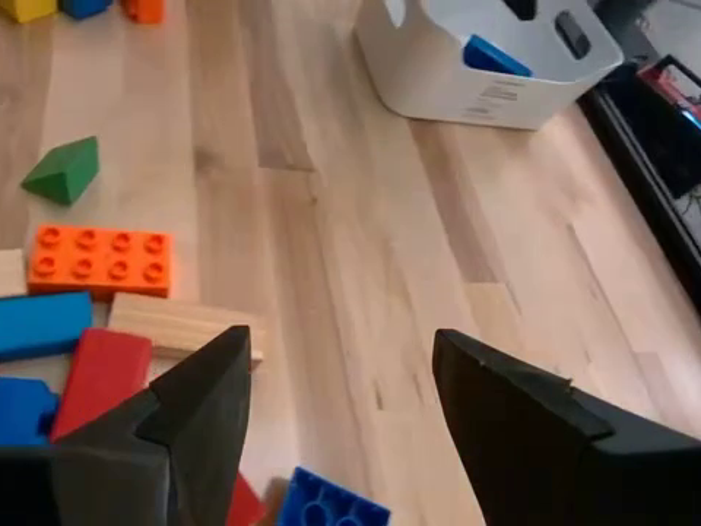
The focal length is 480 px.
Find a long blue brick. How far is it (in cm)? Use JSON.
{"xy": [21, 328], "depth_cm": 20.6}
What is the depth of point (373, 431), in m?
0.249
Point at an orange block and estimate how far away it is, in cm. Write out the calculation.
Location: (105, 262)
Edges: (30, 258), (170, 269)
Size in the image = √((170 − 30)² + (269 − 258)²) = 140 px
Actual size ≈ 6.3 cm
Depth = focal length × actual size / size in the image = 480 × 6.3 / 140 = 21.6 cm
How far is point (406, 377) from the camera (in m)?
0.271
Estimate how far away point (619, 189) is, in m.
0.443
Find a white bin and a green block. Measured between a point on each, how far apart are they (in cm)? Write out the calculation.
White bin: pixel (414, 31), depth ≈ 33.5 cm
Green block: pixel (59, 177), depth ≈ 24.2 cm
Offset in the image plane ≈ 23.8 cm
Depth offset = 33.5 − 24.2 = 9.3 cm
Straight-line distance = √(offset in the image plane² + depth offset²) = √(23.8² + 9.3²) = 25.6 cm
